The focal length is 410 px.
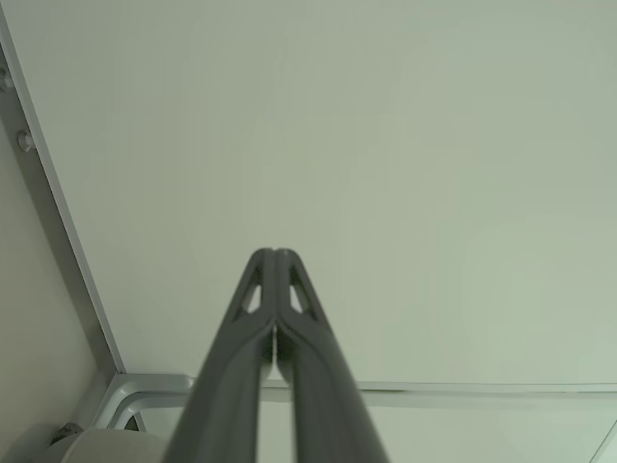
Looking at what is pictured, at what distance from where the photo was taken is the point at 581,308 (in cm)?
71.4

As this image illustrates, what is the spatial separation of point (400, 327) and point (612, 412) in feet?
1.604

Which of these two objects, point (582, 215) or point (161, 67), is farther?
point (582, 215)

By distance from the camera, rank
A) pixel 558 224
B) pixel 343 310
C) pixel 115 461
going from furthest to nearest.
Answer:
1. pixel 343 310
2. pixel 558 224
3. pixel 115 461

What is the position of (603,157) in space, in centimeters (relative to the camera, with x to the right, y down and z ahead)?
(38.7, -9.7, 56.9)

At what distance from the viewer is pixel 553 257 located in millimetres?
661

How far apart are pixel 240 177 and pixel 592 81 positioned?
46.1cm

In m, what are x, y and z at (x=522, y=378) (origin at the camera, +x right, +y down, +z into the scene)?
(0.409, 0.283, 0.810)

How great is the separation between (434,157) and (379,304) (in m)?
0.279

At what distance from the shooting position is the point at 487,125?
0.554 m

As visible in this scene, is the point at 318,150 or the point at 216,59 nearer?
the point at 216,59

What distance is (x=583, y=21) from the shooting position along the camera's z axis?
0.483 meters

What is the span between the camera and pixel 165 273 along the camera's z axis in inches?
27.40

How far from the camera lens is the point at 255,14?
0.486m

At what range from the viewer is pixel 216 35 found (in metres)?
0.497

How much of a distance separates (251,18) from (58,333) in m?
0.637

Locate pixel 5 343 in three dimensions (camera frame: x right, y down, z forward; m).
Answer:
(-0.468, 0.173, 0.565)

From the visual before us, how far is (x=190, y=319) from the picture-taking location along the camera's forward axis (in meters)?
0.754

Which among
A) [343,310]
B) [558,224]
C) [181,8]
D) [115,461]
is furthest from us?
[343,310]

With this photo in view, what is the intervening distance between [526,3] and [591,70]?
0.382 feet

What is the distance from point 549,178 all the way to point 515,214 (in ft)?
0.215

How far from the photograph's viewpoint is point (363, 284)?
70.8 centimetres
